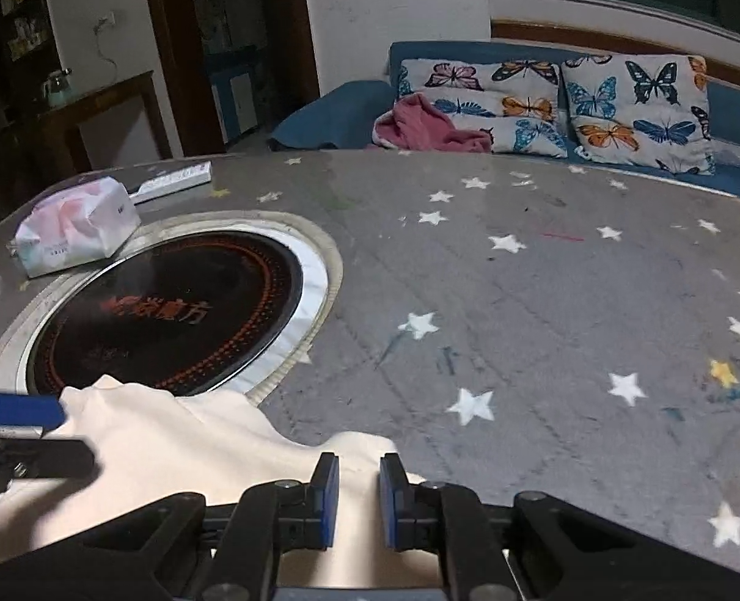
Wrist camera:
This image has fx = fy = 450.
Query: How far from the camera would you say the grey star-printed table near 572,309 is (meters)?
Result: 0.267 m
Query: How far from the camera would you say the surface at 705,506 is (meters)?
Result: 0.149 m
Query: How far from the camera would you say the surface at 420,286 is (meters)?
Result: 0.299 m
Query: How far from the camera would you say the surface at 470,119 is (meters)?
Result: 1.457 m
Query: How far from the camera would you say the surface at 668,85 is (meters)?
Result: 1.280 m
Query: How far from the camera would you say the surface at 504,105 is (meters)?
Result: 1.481 m
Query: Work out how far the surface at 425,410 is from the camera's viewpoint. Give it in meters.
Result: 0.215 m
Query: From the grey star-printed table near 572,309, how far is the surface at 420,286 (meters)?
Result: 0.100 m
